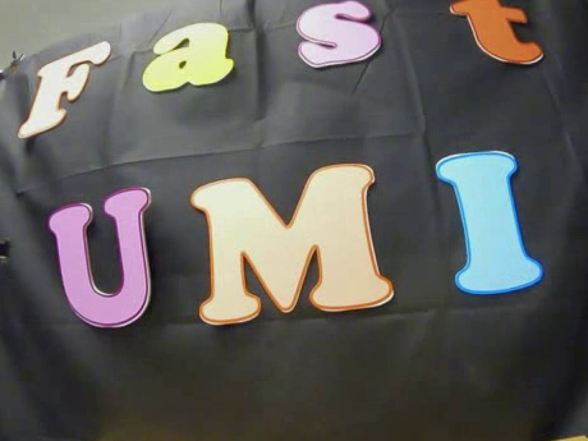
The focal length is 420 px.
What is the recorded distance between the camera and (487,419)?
0.64m

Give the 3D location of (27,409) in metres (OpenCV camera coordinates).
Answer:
(-0.743, 0.531, 0.807)

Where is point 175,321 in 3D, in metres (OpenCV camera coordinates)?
(-0.246, 0.228, 0.783)

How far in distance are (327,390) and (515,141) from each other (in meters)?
0.70

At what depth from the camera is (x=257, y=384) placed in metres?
0.73

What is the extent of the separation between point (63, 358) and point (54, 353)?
3.2cm

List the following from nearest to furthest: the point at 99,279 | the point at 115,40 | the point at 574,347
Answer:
1. the point at 574,347
2. the point at 99,279
3. the point at 115,40

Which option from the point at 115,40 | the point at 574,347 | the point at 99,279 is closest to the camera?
the point at 574,347

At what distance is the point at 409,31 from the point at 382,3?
139mm

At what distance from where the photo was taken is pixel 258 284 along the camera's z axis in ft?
2.54

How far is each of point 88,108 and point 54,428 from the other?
0.97 meters

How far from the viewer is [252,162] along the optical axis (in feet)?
2.76

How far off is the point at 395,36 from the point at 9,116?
113.5 cm

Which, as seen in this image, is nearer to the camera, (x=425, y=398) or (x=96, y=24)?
(x=425, y=398)

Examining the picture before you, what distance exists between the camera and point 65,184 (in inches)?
35.52

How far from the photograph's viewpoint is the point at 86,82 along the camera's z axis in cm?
99.4

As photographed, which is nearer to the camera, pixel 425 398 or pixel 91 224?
pixel 425 398

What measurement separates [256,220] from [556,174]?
633 millimetres

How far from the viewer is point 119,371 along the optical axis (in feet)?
2.57

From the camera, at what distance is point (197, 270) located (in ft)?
2.62

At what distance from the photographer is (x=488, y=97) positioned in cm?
78.4

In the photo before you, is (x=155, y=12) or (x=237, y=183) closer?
(x=237, y=183)

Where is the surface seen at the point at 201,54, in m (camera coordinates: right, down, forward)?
(-0.235, -0.500, 0.950)
